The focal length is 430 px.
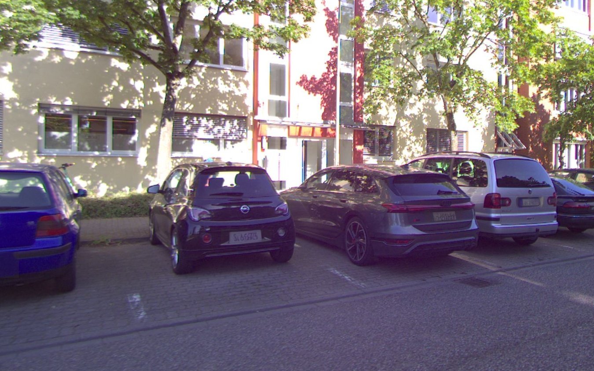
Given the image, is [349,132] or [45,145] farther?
[349,132]

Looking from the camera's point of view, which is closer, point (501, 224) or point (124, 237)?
point (501, 224)

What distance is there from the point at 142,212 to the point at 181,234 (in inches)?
227

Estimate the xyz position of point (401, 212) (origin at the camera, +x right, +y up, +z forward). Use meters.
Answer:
(1.45, -0.36, 5.92)

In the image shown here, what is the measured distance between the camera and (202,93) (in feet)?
55.1

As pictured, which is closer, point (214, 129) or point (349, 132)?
point (214, 129)

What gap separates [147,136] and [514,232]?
1301 cm

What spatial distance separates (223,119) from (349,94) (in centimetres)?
568

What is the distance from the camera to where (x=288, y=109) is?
700 inches

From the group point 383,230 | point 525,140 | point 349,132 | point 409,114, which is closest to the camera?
point 383,230

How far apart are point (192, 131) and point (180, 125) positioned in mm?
489

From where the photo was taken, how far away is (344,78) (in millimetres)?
19780

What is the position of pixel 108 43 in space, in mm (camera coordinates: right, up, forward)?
(-4586, 3368, 11071)

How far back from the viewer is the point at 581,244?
8045 millimetres

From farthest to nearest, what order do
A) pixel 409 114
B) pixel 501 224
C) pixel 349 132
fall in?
pixel 409 114 → pixel 349 132 → pixel 501 224

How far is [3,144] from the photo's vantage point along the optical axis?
1453cm

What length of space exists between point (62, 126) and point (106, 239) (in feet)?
28.2

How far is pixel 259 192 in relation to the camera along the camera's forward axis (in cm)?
629

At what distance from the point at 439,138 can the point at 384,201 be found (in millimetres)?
21692

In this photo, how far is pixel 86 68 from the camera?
15253 mm

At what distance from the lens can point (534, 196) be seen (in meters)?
7.22

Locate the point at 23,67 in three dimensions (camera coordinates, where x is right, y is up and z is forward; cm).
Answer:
(-853, 362, 1458)

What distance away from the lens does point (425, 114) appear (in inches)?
839
